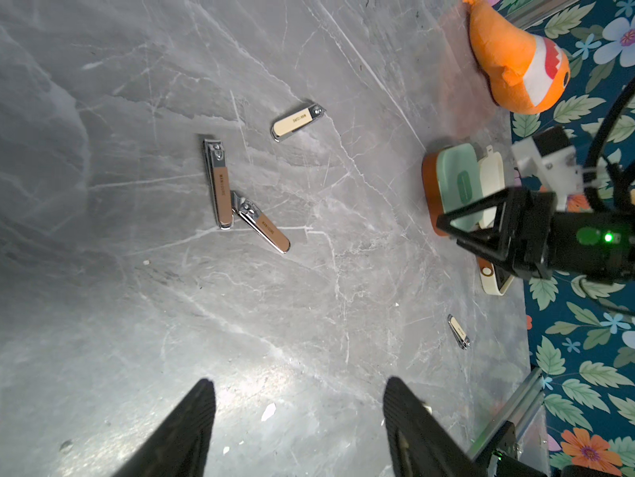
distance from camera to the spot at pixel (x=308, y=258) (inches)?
About 9.1 inches.
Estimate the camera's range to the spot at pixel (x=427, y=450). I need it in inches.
About 2.6 inches.
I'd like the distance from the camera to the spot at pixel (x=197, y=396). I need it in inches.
About 3.2 inches.
